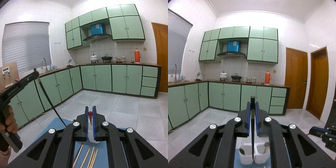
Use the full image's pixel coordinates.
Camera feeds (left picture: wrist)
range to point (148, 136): 0.58 m
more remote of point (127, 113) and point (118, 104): point (118, 104)
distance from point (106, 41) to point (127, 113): 2.01 m
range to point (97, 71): 1.98 m
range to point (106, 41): 2.07 m
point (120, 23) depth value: 1.29 m
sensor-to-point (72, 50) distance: 2.67 m
